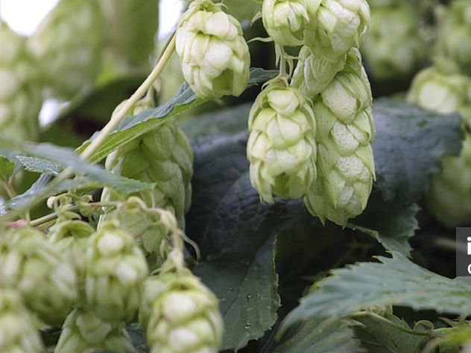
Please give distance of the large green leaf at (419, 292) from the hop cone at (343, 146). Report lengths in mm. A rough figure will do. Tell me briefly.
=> Around 45 millimetres, point to point.
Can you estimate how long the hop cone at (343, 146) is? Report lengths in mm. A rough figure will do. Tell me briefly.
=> 45 millimetres, roughly.
